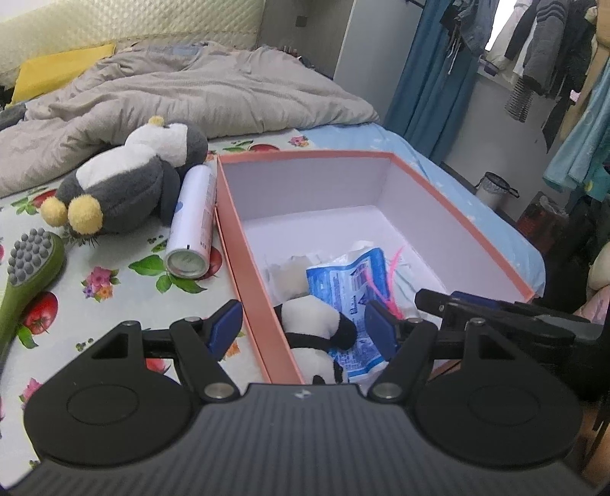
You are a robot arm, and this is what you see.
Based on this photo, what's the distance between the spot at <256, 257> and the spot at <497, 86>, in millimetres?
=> Approximately 2233 mm
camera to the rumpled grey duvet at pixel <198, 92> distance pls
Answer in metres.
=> Approximately 0.585 m
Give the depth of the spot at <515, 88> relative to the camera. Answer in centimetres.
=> Approximately 105.2 cm
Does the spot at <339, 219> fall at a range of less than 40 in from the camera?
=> Yep
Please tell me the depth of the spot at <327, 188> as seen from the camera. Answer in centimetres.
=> Approximately 47.5 cm
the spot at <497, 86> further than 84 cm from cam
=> Yep
